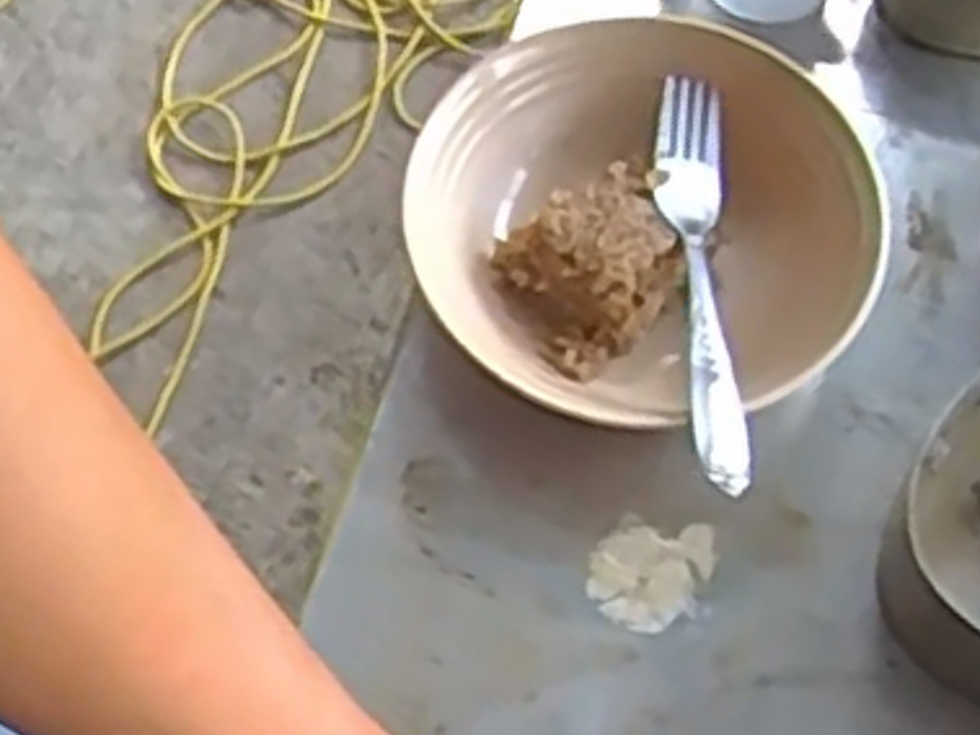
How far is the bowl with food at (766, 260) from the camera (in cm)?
56.0
